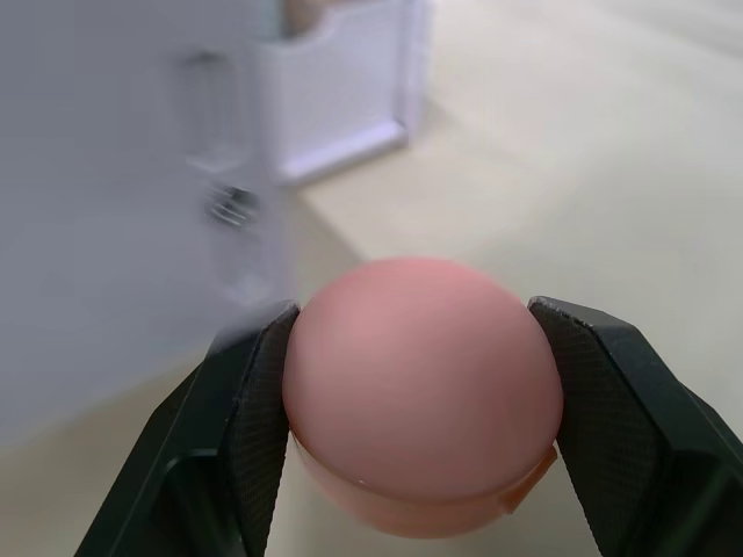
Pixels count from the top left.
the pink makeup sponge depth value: 7 cm
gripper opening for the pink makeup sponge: 5 cm
